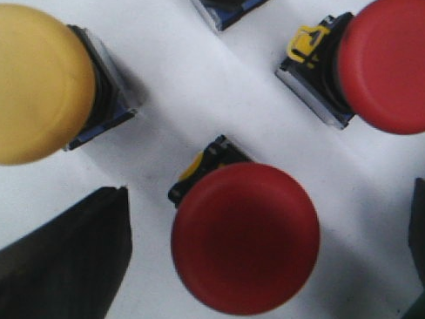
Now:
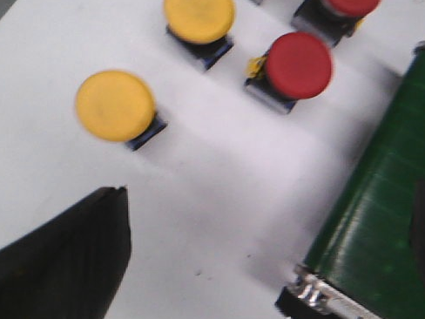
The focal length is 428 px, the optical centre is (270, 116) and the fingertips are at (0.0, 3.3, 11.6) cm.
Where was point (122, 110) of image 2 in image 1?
[17, 106]
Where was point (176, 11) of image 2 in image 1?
out of view
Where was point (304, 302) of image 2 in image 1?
out of view
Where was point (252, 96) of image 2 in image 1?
[285, 87]
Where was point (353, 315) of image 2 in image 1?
out of view
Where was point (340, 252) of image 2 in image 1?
out of view
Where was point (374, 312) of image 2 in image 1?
out of view
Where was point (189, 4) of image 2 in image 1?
out of view
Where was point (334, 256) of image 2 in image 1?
out of view
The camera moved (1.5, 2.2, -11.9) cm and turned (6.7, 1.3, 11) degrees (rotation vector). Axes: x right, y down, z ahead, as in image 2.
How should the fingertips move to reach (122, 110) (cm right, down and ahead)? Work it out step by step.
Match in image 1: (17, 106)
Lens distortion: small
Corrected for the turn = (17, 106) rotated by (-6.7, -1.3, -11) degrees = (9, 207)
Disparity in x = 9 - 122 = -113 px
Pixels from centre = 9 - 270 = -261 px
Depth = (focal length · move right - pixels from centre · move ahead) / disparity = (428 · 1.5 - (-261) · (-11.9)) / (-113) = (642 - 3105.9) / (-113) = -2463.9 / (-113) = 21.8 cm
Right of the camera = (x - centre x) · depth / focal length = (122 - 270) · 21.8 / 428 = -7.5 cm
Down from the camera = (y - centre y) · depth / focal length = (110 - 116) · 21.8 / 428 = -0.3 cm
From the fingertips = (right, down, depth) - fingertips = (-7.5, -0.3, 21.8) - (0.0, 3.3, 11.6) = (-7.5, -3.6, 10.2) cm
If I closed now, would that point be between the fingertips? no
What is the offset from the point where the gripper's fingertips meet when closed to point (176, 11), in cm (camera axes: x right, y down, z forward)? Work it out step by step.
Match in image 1: out of view, so can't triangulate
Depth by eye ≈ 22.7 cm
Right of the camera = (x - centre x) · depth / focal length = (176 - 270) · 22.7 / 428 = -5.0 cm
Down from the camera = (y - centre y) · depth / focal length = (11 - 116) · 22.7 / 428 = -5.6 cm
From the fingertips = (right, down, depth) - fingertips = (-5.0, -5.6, 22.7) - (0.0, 3.3, 11.6) = (-5.0, -8.9, 11.1) cm
If I closed now, would that point be between the fingertips? no
